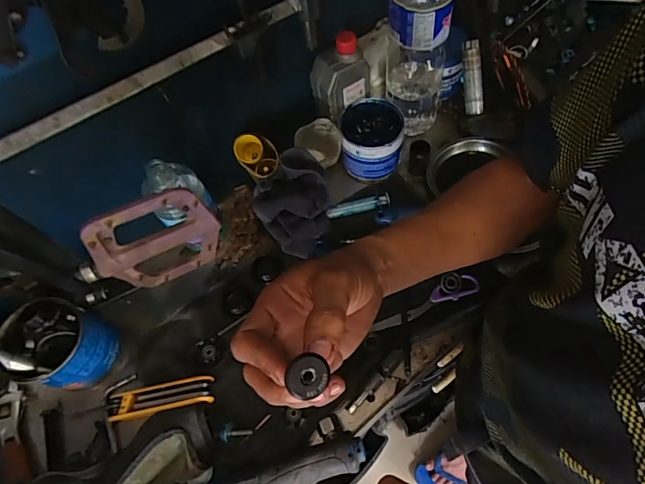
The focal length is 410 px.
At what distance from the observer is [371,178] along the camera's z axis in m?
0.677

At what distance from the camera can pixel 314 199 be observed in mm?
602

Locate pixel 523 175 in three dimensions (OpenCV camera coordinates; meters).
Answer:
(0.201, -0.067, 0.392)

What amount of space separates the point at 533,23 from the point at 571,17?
7.3 centimetres

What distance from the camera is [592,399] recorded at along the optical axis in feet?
0.825

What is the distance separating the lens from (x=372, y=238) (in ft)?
1.178

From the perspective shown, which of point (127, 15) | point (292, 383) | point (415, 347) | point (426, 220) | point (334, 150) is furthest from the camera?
point (334, 150)

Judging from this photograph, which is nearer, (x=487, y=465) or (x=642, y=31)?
(x=642, y=31)

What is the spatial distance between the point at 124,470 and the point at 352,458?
10.22 inches

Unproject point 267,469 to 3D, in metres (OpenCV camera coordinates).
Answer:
(-0.059, 0.255, 0.474)

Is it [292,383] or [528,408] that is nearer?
[292,383]

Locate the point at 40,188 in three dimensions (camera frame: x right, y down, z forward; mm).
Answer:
(-347, -67, 557)

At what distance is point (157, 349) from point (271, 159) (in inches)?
12.51

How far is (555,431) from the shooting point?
0.285 metres

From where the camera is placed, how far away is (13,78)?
16.69 inches

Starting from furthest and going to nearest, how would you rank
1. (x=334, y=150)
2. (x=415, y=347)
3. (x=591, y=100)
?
(x=334, y=150)
(x=415, y=347)
(x=591, y=100)

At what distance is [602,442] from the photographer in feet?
0.792

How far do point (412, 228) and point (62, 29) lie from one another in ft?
1.239

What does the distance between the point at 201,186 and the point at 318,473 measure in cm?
40.4

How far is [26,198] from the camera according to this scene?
0.551m

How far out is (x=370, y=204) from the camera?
2.135 ft

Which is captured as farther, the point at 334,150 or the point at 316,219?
the point at 334,150

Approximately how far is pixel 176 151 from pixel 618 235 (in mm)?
588
